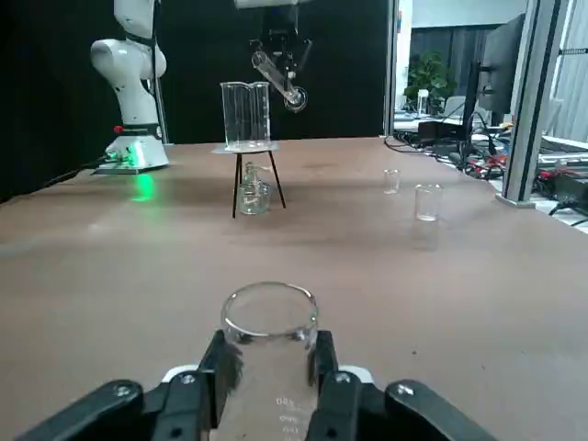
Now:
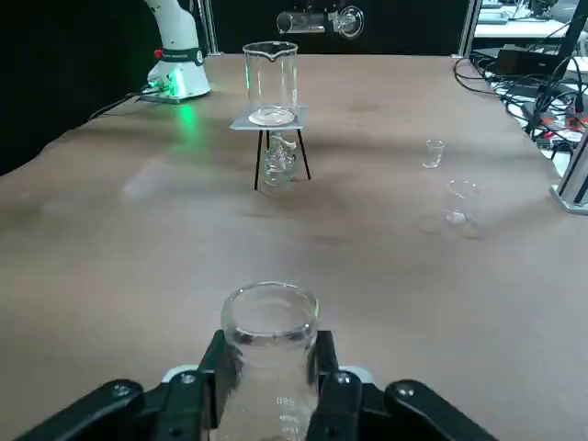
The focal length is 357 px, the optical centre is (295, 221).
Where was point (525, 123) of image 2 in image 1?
[456, 165]
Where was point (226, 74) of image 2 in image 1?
[181, 155]
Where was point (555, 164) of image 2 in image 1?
[492, 184]
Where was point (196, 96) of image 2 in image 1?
[155, 167]
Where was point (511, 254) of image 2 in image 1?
[484, 235]
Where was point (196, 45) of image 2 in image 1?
[156, 121]
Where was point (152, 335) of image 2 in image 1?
[148, 327]
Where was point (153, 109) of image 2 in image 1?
[111, 178]
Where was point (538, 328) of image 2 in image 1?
[532, 274]
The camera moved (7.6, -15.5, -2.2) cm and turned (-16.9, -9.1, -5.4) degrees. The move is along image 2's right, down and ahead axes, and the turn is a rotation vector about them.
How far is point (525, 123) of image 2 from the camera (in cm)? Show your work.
Match in image 1: (456, 165)
Lens distortion: small
Without the rotation = (456, 165) rotated by (16.9, 9.1, 5.4) degrees = (562, 59)
Disparity in y = 59 - 123 = -64 px
Pixels from centre = 59 - 221 = -162 px
Depth = (focal length * move down - pixels from centre * move ahead) / disparity = (357 * (-15.5) - (-162) * (-2.2)) / (-64) = (-5533.5 - 356.4) / (-64) = -5889.9 / (-64) = 92.0 cm
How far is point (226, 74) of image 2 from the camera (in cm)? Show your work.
Match in image 1: (181, 155)
Lens distortion: small
Without the rotation = (181, 155) rotated by (16.9, 9.1, 5.4) degrees = (245, 32)
Disparity in y = 32 - 74 = -42 px
Pixels from centre = 32 - 221 = -189 px
Depth = (focal length * move down - pixels from centre * move ahead) / disparity = (357 * (-15.5) - (-189) * (-2.2)) / (-42) = (-5533.5 - 415.8) / (-42) = -5949.3 / (-42) = 141.7 cm
